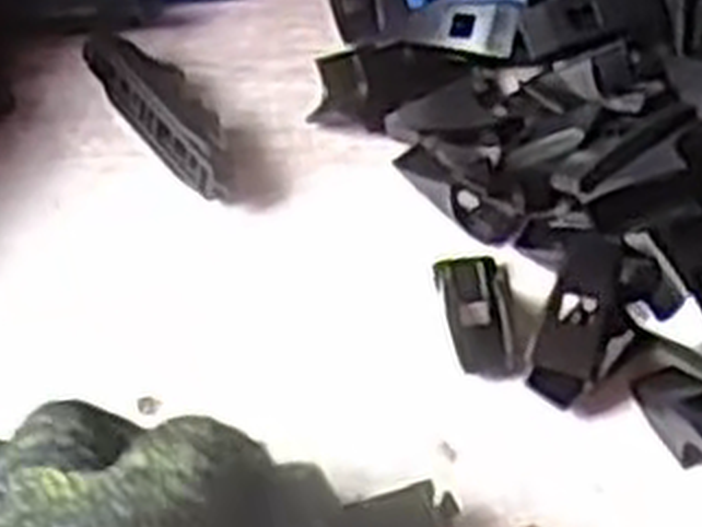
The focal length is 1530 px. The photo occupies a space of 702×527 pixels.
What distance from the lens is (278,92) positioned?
1.627 feet

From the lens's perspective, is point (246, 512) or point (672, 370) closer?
point (246, 512)

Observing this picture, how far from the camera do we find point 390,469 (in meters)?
0.41

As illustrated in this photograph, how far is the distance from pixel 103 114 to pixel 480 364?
15.5cm

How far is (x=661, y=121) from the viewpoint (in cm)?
43.1

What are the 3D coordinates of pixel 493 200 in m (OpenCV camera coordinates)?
(0.042, -0.019, 0.459)

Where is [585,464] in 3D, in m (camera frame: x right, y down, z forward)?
(0.061, 0.053, 0.404)

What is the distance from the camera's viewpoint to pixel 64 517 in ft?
1.05

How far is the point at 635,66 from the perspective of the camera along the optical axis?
0.46m

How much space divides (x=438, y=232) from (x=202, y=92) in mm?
98

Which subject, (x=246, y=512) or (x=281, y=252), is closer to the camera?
(x=246, y=512)

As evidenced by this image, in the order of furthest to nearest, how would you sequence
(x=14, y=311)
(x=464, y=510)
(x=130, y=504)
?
(x=14, y=311) > (x=464, y=510) > (x=130, y=504)

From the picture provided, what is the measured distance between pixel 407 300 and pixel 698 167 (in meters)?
0.09

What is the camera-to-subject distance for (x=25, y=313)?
0.44 meters

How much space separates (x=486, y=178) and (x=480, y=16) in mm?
62

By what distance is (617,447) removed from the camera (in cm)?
40.7

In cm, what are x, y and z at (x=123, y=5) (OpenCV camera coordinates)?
(-7.5, -8.5, 49.9)

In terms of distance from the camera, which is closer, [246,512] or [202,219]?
[246,512]

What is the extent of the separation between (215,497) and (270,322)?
112 mm

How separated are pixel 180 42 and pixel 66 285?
10.7cm

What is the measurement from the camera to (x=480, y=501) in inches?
15.72

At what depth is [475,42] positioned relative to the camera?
1.613 feet

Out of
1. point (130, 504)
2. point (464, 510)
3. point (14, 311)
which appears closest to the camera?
point (130, 504)
